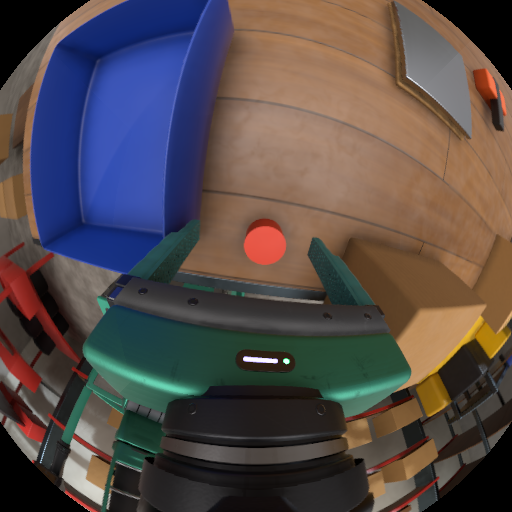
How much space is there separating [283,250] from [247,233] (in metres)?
0.054

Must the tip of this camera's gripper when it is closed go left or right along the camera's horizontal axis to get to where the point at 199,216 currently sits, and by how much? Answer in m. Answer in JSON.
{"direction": "left", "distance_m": 0.082}

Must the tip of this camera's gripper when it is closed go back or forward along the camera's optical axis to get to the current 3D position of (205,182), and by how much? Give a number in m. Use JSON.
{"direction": "forward", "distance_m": 0.033}

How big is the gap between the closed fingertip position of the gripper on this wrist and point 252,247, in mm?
39

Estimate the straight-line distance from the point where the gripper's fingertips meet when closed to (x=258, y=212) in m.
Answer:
0.068

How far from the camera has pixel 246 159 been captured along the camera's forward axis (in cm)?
22.6

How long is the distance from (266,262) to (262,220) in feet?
0.195

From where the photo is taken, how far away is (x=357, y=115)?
7.25 inches

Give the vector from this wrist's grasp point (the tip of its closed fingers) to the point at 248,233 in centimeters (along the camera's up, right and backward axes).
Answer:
(0.8, -1.0, -3.1)

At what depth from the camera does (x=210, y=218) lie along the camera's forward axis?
26.6 cm

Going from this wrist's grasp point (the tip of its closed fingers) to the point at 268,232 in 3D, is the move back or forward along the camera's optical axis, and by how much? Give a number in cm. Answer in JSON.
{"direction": "forward", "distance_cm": 2.8}

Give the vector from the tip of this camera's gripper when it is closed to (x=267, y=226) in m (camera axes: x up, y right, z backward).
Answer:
(0.017, 0.015, -0.024)

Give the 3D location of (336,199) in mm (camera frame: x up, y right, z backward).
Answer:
(84, 120, -248)

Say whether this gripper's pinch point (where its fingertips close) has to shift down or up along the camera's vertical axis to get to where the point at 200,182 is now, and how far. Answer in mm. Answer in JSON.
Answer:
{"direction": "up", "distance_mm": 77}

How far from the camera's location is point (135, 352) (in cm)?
4.3

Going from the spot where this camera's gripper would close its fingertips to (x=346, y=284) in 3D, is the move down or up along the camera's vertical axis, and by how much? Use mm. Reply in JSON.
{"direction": "down", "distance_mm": 42}

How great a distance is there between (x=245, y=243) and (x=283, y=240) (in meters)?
0.050

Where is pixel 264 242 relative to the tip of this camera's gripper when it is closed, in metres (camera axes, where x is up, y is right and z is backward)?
(-0.003, 0.011, -0.034)

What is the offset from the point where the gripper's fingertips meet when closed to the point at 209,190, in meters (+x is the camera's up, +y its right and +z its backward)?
(0.073, -0.066, -0.039)

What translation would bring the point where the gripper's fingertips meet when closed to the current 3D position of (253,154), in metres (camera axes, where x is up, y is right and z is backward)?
(0.116, -0.003, -0.015)
